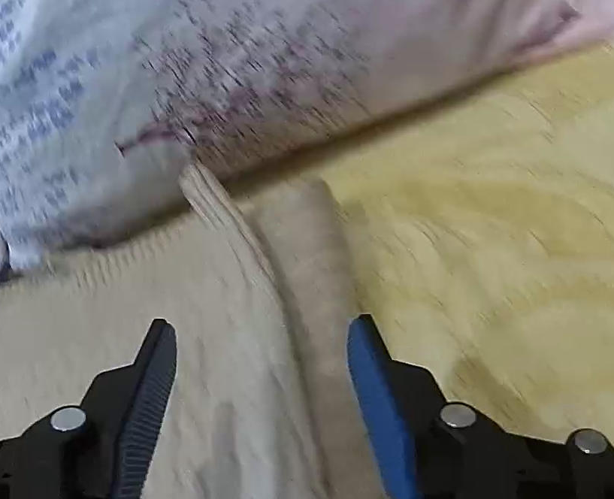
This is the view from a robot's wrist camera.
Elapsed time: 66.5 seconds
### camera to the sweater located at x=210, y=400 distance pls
7.2 inches

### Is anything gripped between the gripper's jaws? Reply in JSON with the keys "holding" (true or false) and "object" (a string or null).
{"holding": false, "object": null}

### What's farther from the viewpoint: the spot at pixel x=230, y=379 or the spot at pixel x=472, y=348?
The spot at pixel x=230, y=379

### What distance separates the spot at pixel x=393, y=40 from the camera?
8.1 inches

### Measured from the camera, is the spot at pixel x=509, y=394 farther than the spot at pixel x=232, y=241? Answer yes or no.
No

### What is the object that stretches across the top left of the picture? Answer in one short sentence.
It is a pale, pillow-like item with blue and purple floral prints.

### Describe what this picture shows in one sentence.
An open two-fingered gripper is over a beige knitted item lying on a yellow patterned cloth, next to a pale cushion-like item with a floral print.

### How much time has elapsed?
66.5 seconds

